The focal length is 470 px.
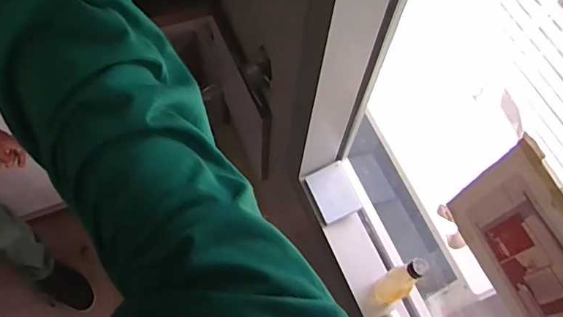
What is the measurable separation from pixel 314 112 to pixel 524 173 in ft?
1.278

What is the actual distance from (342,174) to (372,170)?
0.107 meters

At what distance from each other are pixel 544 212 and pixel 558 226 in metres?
0.021

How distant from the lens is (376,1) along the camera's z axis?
63.7 centimetres

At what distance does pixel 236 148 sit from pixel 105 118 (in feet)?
4.672

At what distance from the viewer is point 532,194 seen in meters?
0.514

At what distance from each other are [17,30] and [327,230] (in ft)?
2.717

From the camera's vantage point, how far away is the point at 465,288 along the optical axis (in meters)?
1.174

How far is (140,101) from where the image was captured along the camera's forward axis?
0.243 m

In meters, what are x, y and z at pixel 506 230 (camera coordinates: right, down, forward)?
(0.275, 0.088, 0.573)

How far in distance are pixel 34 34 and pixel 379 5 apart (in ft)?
1.627

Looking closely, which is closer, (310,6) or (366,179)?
(310,6)

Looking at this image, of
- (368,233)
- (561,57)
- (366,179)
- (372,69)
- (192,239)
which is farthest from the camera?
(561,57)

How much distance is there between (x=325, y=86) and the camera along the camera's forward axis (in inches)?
30.43

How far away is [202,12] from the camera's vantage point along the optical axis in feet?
4.045

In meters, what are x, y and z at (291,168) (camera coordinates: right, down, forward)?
(0.023, 0.023, 1.078)

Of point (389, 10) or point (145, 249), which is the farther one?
point (389, 10)

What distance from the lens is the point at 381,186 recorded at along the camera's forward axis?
109.2 cm

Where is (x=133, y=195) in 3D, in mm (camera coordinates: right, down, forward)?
(-74, 19, 238)

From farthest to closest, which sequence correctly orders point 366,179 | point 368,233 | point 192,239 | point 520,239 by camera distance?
point 366,179 → point 368,233 → point 520,239 → point 192,239

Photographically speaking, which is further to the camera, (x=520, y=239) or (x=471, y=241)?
(x=471, y=241)

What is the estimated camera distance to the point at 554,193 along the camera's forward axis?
0.483m

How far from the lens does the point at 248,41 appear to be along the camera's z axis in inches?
42.22
